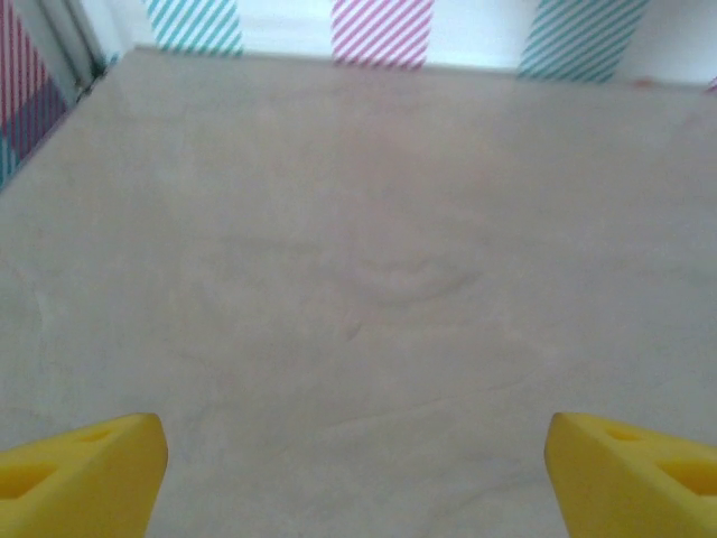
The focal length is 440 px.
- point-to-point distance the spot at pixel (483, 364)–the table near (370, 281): 7.9 cm
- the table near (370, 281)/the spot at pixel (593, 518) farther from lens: the table near (370, 281)
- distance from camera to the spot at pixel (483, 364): 23.0 cm
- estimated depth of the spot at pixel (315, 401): 21.7 cm
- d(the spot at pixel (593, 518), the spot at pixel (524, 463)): 13.6 cm
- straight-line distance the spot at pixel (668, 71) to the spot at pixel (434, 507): 43.4 cm
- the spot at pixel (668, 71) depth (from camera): 39.7 cm
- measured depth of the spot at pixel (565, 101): 38.2 cm
